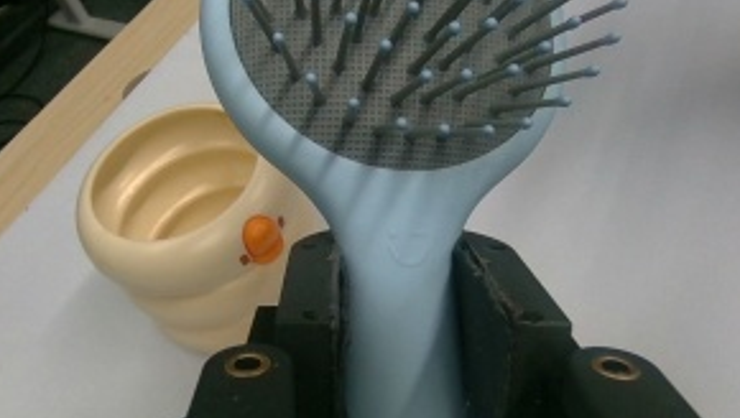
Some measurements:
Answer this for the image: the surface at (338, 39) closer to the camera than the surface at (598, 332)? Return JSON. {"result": true}
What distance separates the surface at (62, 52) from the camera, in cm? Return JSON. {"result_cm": 170.6}
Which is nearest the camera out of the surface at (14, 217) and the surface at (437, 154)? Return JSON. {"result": "surface at (437, 154)"}
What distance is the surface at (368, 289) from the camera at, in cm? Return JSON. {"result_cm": 8.6}
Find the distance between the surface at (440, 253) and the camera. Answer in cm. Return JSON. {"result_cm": 8.7}
